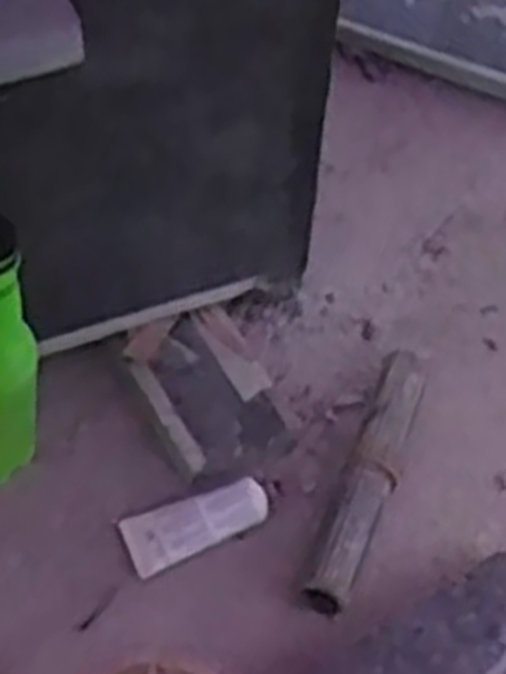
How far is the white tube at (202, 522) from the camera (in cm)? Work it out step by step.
Edge pixels: (127, 552), (267, 495)
Real size ~ 9.6 cm
Size in pixels = sqrt((267 - 127)**2 + (552 - 495)**2) = 151 px
Focal length ~ 1270 px
Distance from the camera = focal length * real size / size in pixels = 1270 * 9.6 / 151 = 80.7 cm
